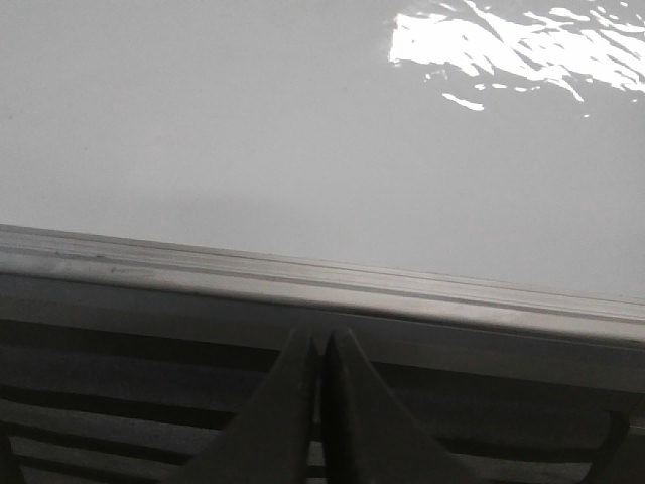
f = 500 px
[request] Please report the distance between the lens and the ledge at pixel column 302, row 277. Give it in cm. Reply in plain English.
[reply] Estimated at 21.1 centimetres.
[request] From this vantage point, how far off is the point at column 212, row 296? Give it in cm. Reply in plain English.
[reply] About 20.8 centimetres from the camera.
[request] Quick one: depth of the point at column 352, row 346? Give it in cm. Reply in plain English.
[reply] Approximately 10.2 centimetres.
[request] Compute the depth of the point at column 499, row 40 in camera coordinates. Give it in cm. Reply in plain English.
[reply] 22.2 centimetres.
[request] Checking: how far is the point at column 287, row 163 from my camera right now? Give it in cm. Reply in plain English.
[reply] That's 21.7 centimetres.
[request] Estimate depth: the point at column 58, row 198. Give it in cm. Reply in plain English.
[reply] Approximately 21.4 centimetres.
